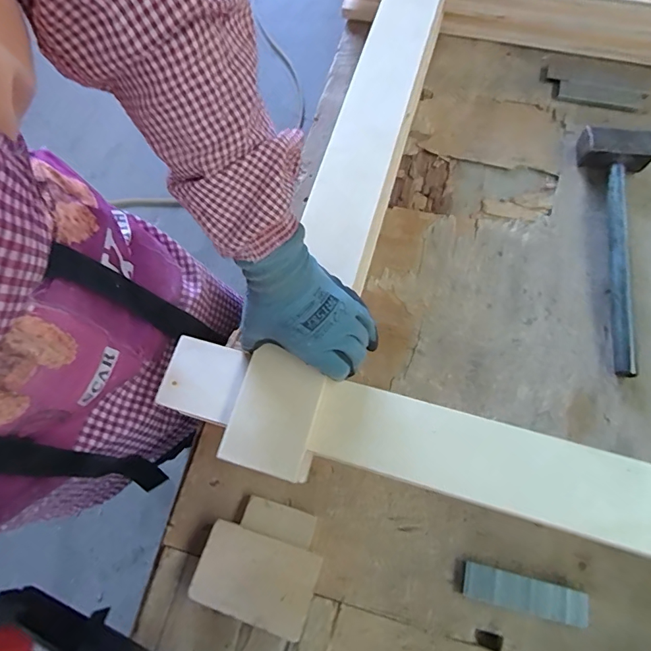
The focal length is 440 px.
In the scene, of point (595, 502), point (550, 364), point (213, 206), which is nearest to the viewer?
point (213, 206)

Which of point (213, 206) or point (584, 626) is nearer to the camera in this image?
point (213, 206)

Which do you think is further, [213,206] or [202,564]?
[202,564]

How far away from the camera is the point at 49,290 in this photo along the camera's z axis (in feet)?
1.04

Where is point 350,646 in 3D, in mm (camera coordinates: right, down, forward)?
(22, 289, 395)

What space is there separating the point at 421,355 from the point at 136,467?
0.36 meters

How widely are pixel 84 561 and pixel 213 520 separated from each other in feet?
2.62

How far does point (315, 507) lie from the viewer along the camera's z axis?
43.8 cm

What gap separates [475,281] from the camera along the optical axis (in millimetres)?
527

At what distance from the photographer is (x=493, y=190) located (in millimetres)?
562

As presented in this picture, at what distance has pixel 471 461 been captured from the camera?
1.228 feet

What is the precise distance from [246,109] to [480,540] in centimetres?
41.9

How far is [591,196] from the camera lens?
551mm

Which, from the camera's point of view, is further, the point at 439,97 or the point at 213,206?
the point at 439,97

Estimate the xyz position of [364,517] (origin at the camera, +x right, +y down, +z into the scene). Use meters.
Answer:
(0.039, 0.189, 0.432)

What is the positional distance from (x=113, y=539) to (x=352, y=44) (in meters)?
1.13

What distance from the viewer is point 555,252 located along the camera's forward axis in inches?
21.13

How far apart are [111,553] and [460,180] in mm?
1076

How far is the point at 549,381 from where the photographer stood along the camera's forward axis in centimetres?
47.4

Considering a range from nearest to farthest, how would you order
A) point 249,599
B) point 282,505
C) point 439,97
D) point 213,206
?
point 213,206 < point 249,599 < point 282,505 < point 439,97

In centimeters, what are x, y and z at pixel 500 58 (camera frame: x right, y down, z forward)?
(25.4, -38.7, 63.8)

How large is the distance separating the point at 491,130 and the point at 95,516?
1169 millimetres

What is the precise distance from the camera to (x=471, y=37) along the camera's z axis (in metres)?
0.65
